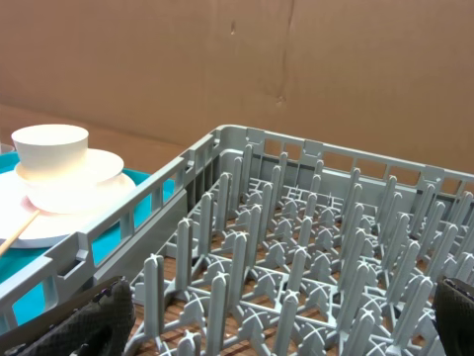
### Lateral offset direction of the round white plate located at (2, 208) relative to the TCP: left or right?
Left

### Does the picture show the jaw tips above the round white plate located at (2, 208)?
No

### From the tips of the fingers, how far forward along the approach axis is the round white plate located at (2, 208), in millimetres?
235 millimetres

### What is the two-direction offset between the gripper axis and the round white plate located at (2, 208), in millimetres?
Left: 317 millimetres and down: 109 millimetres

